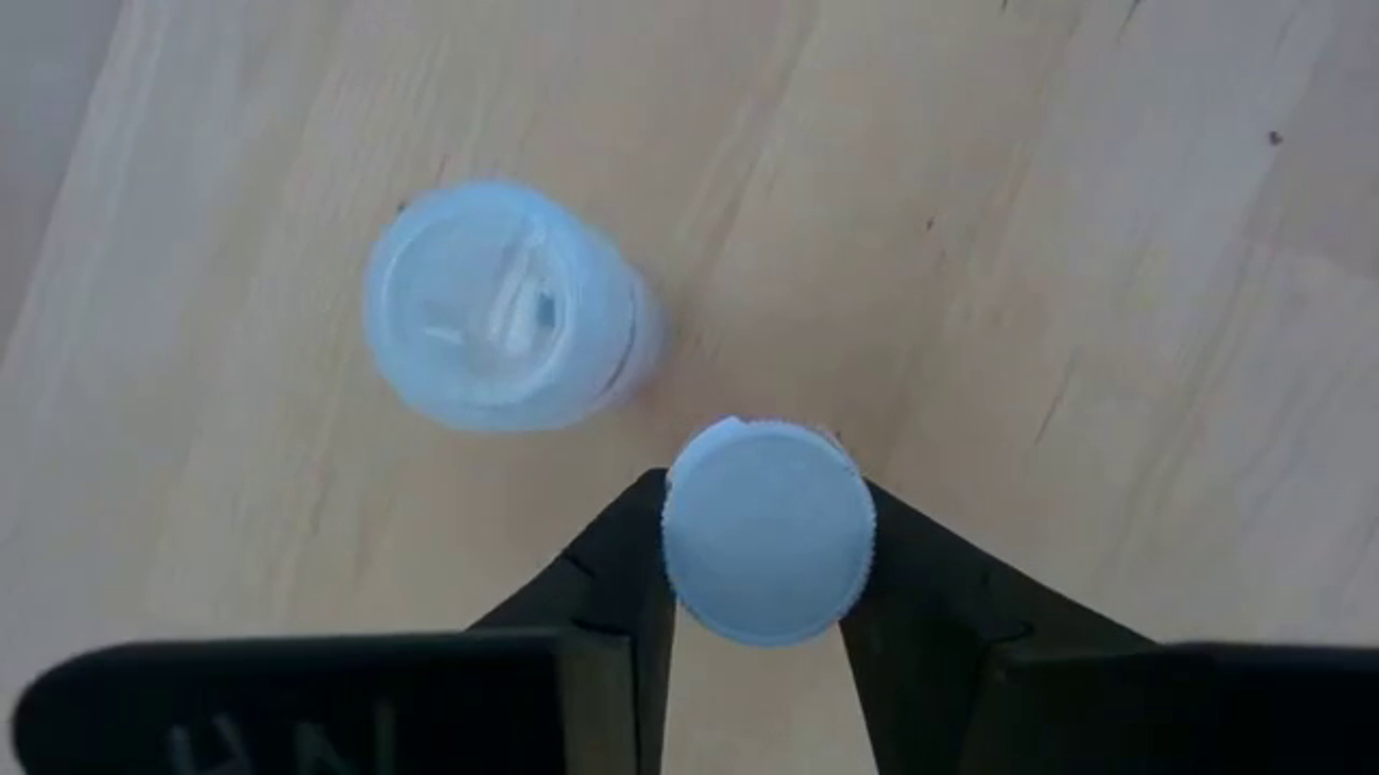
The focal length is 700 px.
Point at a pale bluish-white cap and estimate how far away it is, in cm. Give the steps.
Pixel: (768, 534)
Opposite edges: (756, 644), (779, 421)
Size in the image = sqrt((779 - 756)^2 + (644 - 421)^2) = 224 px
Physical size: about 2.7 cm
Depth = focal length * physical size / size in the image = 700 * 2.7 / 224 = 8.4 cm
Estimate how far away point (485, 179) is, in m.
0.146
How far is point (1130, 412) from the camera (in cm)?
13.9
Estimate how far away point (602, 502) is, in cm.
14.7
